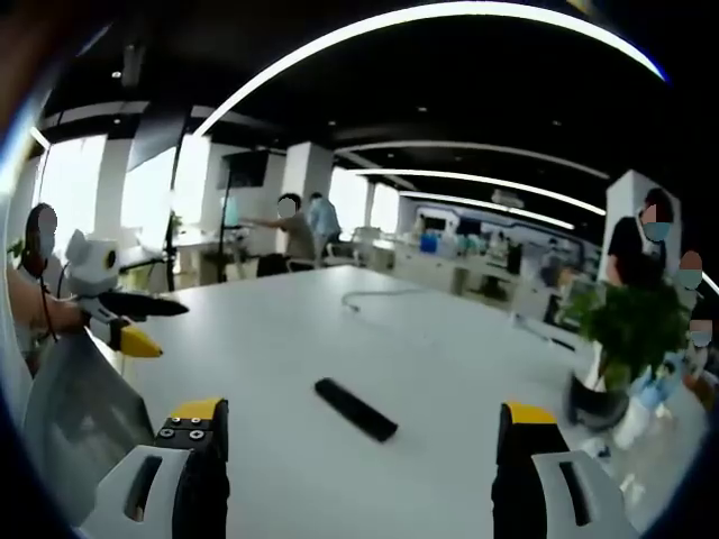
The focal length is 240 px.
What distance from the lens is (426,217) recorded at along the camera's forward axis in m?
5.051

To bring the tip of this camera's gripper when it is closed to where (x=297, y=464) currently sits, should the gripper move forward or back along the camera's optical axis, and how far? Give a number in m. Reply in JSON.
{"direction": "forward", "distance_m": 0.085}

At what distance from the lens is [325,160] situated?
3.718 m

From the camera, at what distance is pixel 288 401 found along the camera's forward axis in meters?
0.315

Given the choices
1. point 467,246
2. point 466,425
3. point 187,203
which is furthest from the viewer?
point 467,246

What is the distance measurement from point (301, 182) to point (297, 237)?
1861 millimetres

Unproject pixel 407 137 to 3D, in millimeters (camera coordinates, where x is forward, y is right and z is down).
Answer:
(3055, 707, -2311)

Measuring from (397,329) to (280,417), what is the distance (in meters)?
0.408

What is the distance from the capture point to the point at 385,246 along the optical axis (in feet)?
10.554

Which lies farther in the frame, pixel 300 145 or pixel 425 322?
pixel 300 145

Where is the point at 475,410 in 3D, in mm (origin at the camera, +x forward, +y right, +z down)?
(333, 196, 208)

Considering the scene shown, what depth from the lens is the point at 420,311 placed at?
2.592 ft

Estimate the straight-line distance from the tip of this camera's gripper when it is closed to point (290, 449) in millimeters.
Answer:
200

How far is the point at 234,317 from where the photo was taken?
21.40 inches

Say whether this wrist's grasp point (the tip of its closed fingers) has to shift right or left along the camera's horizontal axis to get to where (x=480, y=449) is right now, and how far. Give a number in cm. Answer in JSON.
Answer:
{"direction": "right", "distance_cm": 15.7}

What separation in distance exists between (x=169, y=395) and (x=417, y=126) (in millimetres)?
3532

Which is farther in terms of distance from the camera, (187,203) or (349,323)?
(187,203)

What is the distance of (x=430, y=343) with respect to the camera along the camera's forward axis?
0.571 meters

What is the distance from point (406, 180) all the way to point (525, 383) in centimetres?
573.4

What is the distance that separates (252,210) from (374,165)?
111.92 inches

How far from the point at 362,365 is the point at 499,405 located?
0.277 metres

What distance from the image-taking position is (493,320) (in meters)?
0.797

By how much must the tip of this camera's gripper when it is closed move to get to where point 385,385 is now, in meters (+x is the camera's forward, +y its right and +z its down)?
(0.261, 0.032, 0.114)

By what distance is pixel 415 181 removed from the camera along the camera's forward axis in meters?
5.309

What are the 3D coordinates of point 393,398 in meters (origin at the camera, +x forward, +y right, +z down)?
(0.359, 0.054, 0.180)

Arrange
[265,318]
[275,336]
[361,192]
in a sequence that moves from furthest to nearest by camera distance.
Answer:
[361,192]
[265,318]
[275,336]

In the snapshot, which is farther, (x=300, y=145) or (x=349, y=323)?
(x=300, y=145)
